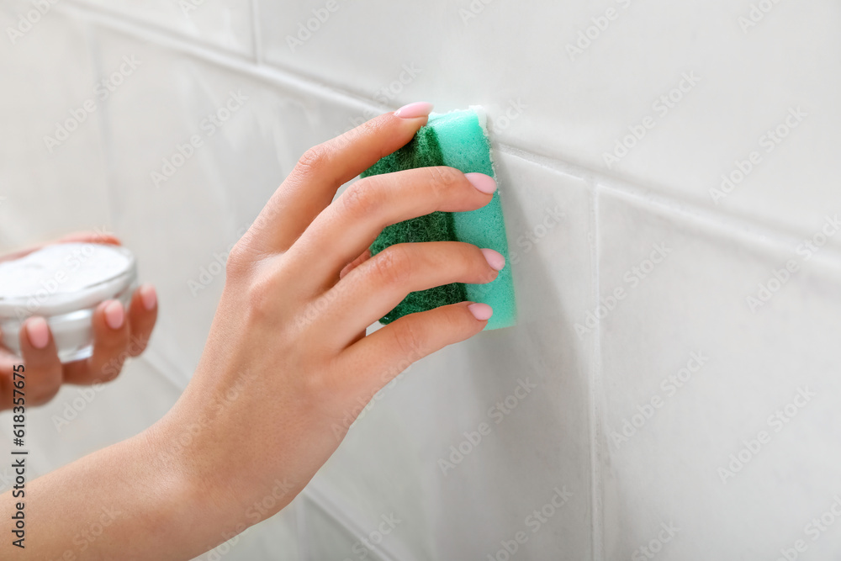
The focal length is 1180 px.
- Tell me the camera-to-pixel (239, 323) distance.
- 486 mm
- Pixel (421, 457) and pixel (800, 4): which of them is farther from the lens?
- pixel (421, 457)
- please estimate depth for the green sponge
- 474 mm
